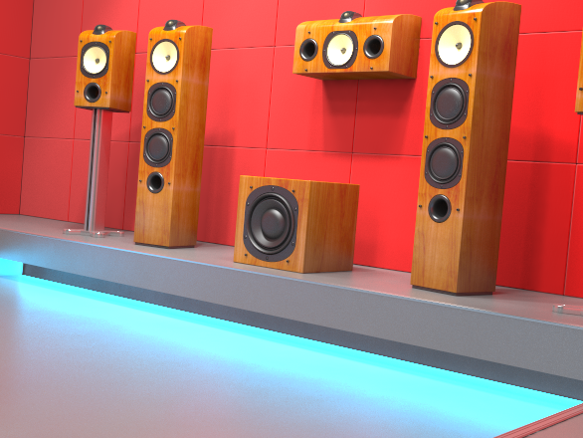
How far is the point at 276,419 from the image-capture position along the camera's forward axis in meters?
2.24

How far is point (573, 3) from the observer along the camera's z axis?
3.45m

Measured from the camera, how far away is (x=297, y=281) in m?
3.22

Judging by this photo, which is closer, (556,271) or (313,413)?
(313,413)

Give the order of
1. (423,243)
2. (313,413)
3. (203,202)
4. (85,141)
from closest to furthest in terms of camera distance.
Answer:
(313,413), (423,243), (203,202), (85,141)

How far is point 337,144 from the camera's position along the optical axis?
4.08m

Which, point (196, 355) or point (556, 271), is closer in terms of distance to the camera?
point (196, 355)

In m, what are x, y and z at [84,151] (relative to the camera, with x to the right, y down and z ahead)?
(-1.24, -0.40, 5.18)

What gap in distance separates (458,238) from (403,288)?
0.90 feet

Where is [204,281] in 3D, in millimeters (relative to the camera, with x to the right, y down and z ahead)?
(-347, 248, 3499)

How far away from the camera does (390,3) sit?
3924 mm

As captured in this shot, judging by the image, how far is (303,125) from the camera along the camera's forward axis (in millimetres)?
4200

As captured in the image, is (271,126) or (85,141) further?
(85,141)

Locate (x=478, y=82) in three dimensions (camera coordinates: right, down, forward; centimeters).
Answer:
(64, -47, 310)

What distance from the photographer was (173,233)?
4.01 meters

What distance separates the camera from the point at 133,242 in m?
4.20

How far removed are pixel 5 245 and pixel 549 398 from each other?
8.96 ft

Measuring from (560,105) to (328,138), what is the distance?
1.07 m

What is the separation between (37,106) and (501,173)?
3283 mm

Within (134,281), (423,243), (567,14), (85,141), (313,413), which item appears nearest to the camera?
(313,413)

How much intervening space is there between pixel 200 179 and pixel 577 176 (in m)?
1.68

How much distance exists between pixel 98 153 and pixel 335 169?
3.94ft

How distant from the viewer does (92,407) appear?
7.14 feet
